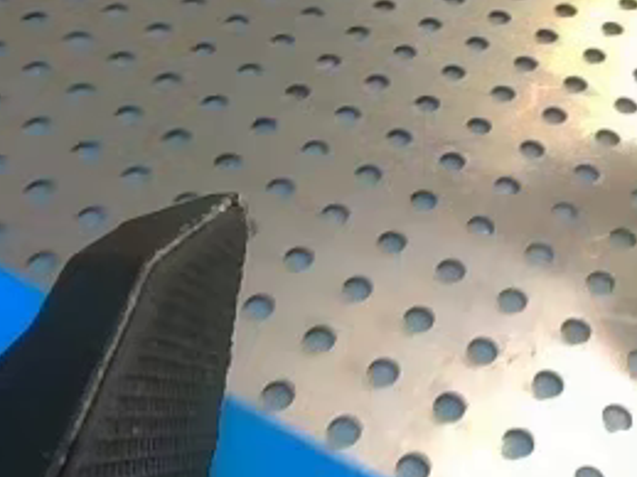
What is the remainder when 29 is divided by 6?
The remainder is 5.
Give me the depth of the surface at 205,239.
Approximately 9.6 cm.
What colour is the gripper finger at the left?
Black
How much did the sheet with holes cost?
Can't tell from the photo
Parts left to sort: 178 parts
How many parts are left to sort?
178 parts
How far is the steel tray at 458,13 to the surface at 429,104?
Approximately 3.9 cm.
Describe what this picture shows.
A dark, ridged gripper finger points toward a shiny metal sheet full of round holes, with a bright blue surface partly visible at the lower left.
